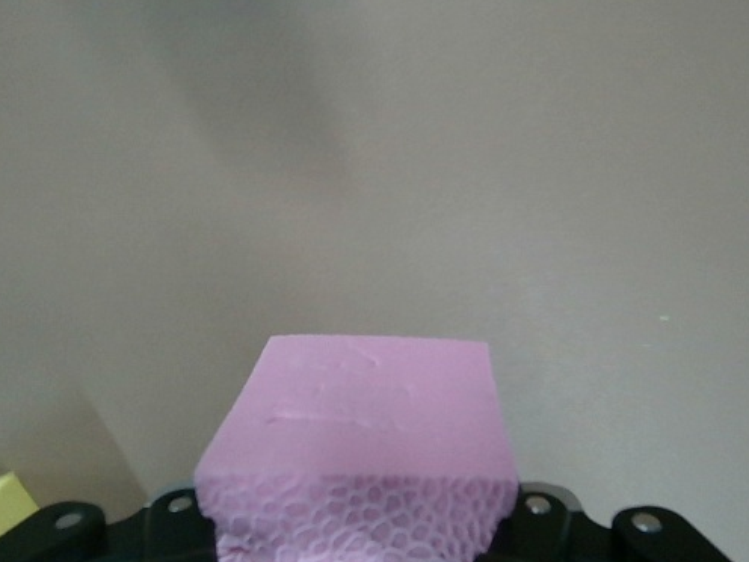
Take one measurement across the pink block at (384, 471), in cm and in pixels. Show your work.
Actual size: about 5.9 cm
Endpoints: (197, 471), (515, 471)
Apparent size = 515 - 197 = 318 px
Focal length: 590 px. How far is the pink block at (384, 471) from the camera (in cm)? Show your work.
Distance = focal length * actual size / apparent size = 590 * 5.9 / 318 = 10.9 cm
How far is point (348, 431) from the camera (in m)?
0.116
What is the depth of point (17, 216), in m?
0.352
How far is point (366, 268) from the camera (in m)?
0.368
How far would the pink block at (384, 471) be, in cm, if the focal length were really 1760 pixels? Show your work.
Distance = focal length * actual size / apparent size = 1760 * 5.9 / 318 = 32.7 cm
